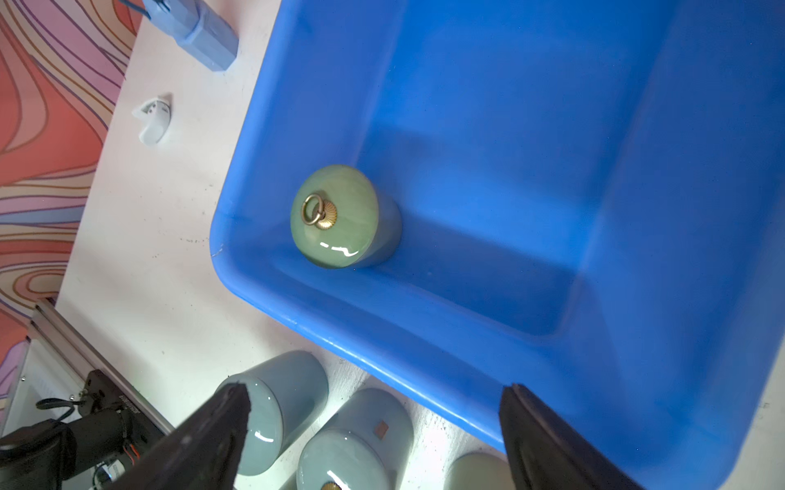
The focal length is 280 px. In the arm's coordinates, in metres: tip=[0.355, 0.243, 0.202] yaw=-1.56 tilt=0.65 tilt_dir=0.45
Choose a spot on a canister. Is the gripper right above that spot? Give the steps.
Canister: at (335, 217)
Where the gripper would land: (422, 344)
Offset right in the image ~ -0.068 m
Offset up in the image ~ 0.084 m
Image right, in the arm's axes = (cos(yaw), sin(yaw)) = (cos(-1.56), sin(-1.56)) = (0.011, -1.000)
Image up, in the arm's axes = (-sin(yaw), cos(yaw)) = (1.000, 0.011)
Move = offset right * image right + offset up * image up = -0.068 * (0.011, -1.000) + 0.084 * (1.000, 0.011) = (0.083, 0.069) m
Goal = tip + move = (0.355, 0.243) + (0.083, 0.069) = (0.438, 0.312) m
Distance to move = sqrt(0.083**2 + 0.069**2) = 0.108 m
Lined up (within 0.02 m)? 0.108 >= 0.02, so no
